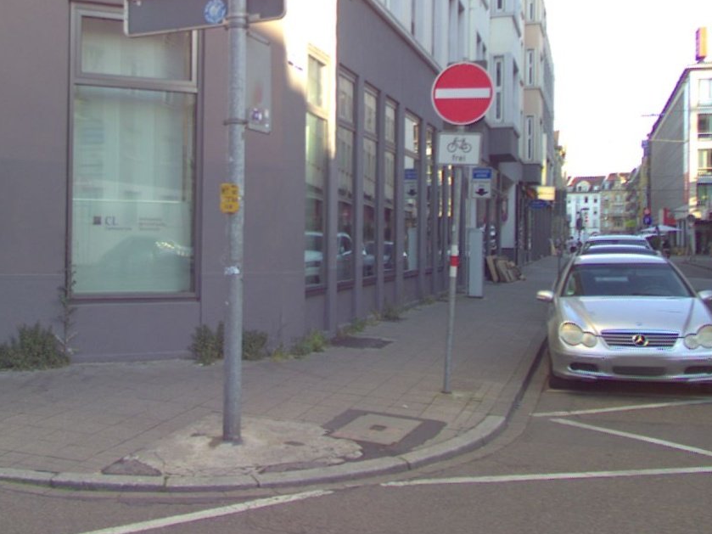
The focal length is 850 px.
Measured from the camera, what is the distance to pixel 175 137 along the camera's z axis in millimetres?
9640

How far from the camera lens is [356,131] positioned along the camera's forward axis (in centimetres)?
1307

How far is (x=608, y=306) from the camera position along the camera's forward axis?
9.57m

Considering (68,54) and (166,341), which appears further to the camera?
(166,341)

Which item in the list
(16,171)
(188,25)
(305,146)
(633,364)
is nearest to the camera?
(188,25)

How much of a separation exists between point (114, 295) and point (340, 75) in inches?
189

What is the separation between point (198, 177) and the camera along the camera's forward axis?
938 centimetres

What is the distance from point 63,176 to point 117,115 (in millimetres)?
1083

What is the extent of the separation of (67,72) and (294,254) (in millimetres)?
3386

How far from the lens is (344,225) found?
42.3ft

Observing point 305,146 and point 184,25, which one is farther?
point 305,146

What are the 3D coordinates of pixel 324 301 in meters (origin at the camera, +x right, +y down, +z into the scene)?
(-0.46, 0.46, 11.75)

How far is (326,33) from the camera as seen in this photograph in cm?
1140

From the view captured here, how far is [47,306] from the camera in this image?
8486 mm

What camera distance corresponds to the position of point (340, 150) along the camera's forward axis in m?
12.1

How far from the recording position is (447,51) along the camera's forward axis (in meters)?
20.8

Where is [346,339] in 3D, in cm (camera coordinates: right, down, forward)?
(-17, 98, 1213)

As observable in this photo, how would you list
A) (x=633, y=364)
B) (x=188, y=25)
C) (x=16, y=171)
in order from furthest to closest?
(x=633, y=364), (x=16, y=171), (x=188, y=25)

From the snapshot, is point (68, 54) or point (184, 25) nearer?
point (184, 25)

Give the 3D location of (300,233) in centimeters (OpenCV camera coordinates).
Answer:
(-70, -40, 1044)

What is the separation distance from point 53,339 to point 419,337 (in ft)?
19.2

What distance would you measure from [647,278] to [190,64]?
22.1 ft

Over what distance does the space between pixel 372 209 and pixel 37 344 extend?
7.16m
